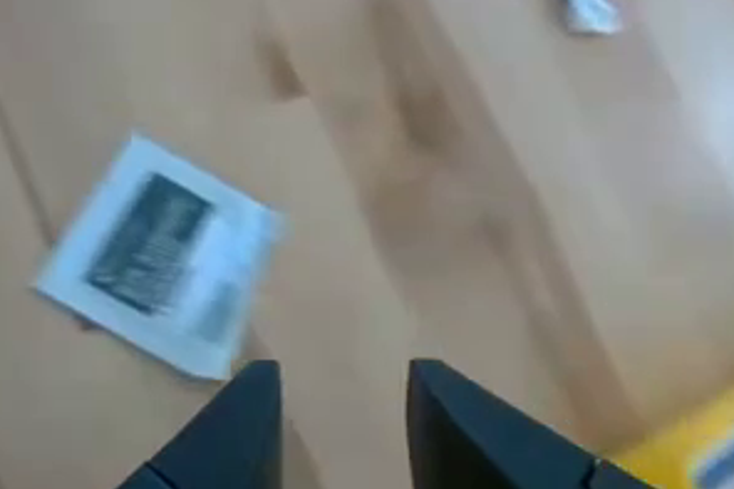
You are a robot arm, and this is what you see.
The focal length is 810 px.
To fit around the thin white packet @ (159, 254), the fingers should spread 5.2 centimetres.
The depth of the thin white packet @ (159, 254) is 22.1 centimetres.
